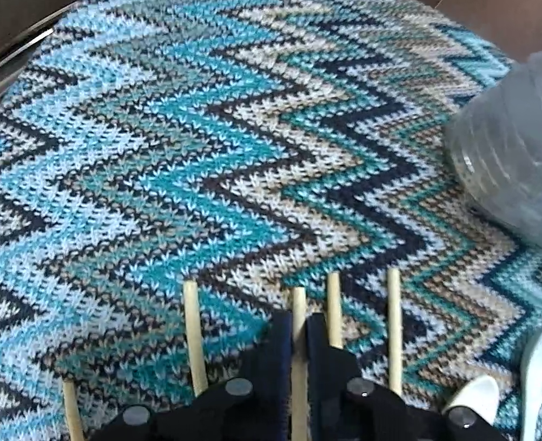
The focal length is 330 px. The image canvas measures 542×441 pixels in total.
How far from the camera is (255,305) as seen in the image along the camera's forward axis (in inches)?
5.08

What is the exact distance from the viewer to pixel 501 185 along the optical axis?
0.141 metres

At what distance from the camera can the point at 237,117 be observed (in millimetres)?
153

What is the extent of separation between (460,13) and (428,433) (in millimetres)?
1038

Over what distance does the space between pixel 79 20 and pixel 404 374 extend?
0.880ft

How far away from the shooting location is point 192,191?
13.8 centimetres

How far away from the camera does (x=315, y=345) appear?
0.101 m

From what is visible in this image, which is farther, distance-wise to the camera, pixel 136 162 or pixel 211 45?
pixel 211 45

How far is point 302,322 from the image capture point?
0.422 feet

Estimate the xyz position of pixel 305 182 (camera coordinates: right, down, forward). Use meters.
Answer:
(0.015, -0.017, 0.149)

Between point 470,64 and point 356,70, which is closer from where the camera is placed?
point 356,70

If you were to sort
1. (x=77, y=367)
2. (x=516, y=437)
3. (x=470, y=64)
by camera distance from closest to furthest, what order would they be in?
(x=77, y=367), (x=516, y=437), (x=470, y=64)

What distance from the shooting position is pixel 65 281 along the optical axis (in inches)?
4.58

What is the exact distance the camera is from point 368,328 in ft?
0.439

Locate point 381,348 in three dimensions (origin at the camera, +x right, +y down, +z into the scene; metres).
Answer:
(0.048, 0.056, 0.132)

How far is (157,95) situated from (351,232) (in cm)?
11.4

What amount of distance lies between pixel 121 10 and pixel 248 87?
0.341ft

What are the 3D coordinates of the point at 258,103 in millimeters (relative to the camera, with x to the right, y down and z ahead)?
(-7, -57, 157)

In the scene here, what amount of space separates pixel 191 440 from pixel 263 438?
0.055 feet

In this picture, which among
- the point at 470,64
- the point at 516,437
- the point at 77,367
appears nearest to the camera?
the point at 77,367

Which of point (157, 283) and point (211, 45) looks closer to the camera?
point (157, 283)

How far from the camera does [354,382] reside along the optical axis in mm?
80
